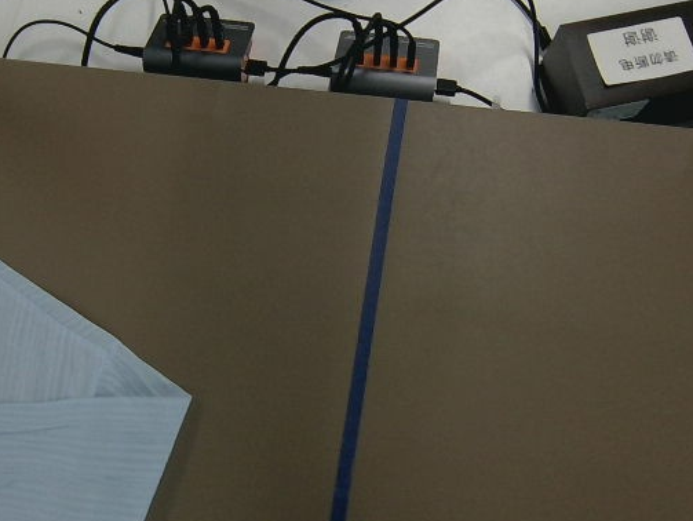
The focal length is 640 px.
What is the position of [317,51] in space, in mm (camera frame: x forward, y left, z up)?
(606, 28, 200)

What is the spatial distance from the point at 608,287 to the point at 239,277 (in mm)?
254

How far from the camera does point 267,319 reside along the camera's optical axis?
1.443 ft

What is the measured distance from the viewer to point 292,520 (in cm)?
40.7

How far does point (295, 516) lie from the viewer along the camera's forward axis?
1.338 ft

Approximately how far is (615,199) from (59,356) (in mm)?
403

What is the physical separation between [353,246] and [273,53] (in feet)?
0.843

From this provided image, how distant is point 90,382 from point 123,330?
0.134 feet

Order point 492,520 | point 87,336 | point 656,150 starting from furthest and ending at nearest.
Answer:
point 656,150 > point 87,336 > point 492,520

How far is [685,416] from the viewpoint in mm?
420

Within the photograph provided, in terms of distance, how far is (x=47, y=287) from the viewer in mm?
448

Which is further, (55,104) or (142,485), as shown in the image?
(55,104)

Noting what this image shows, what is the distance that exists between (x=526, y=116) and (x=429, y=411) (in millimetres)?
226

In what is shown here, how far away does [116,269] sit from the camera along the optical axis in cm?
45.1

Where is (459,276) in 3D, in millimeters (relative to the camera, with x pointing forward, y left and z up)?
(445, -78, -11)

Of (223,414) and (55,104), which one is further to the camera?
(55,104)

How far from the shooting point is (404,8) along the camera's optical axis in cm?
61.7

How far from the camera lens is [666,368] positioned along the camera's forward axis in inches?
16.84

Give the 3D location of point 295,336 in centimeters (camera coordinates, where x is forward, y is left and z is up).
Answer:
(43.6, 3.5, -5.2)

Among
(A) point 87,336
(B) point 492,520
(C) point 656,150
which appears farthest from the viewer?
(C) point 656,150

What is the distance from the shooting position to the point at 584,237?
1.477 feet

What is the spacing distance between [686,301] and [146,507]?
381 millimetres

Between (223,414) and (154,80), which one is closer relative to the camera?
(223,414)
